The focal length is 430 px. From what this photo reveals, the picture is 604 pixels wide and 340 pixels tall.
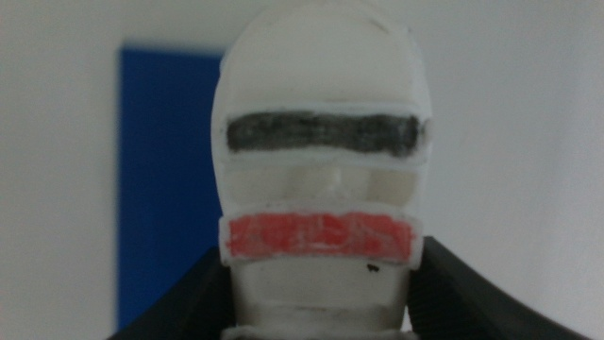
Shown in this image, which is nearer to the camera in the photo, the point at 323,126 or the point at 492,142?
the point at 323,126

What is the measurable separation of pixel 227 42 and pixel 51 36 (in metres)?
0.068

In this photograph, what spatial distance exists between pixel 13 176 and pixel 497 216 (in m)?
0.219

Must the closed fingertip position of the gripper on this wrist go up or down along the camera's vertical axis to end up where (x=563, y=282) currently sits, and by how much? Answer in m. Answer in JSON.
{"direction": "down", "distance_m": 0.027}

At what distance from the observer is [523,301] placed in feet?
0.714

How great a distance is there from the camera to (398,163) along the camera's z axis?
0.109 metres

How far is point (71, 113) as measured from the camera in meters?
0.174

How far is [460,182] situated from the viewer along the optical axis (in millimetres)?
202

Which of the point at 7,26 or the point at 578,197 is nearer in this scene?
the point at 7,26

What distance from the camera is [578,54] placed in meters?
0.191

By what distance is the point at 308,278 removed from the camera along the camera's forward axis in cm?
10.8

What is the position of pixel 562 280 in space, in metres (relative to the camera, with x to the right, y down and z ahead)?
(0.128, 0.054, 0.214)

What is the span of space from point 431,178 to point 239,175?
11.6 centimetres

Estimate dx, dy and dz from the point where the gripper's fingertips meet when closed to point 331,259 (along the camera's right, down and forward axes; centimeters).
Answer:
(0.3, -0.7, -1.2)

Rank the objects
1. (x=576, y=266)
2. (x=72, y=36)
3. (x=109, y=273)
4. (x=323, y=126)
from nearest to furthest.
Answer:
(x=323, y=126)
(x=72, y=36)
(x=109, y=273)
(x=576, y=266)

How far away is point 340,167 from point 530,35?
0.440ft

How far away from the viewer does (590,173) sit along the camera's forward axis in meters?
0.202

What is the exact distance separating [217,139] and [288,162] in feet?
0.069

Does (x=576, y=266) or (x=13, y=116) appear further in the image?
(x=576, y=266)

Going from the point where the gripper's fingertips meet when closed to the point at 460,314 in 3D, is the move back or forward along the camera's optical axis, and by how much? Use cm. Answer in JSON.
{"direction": "back", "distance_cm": 3.6}

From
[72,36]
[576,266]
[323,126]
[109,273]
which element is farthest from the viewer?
[576,266]

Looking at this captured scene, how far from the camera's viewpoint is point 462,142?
0.198m

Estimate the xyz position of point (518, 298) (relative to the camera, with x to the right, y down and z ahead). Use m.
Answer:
(0.107, 0.064, 0.216)

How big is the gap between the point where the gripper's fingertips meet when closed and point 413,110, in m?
0.093

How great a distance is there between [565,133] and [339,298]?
0.497ft

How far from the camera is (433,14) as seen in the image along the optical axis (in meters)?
0.184

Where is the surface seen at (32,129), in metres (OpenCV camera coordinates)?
(-0.113, -0.017, 0.177)
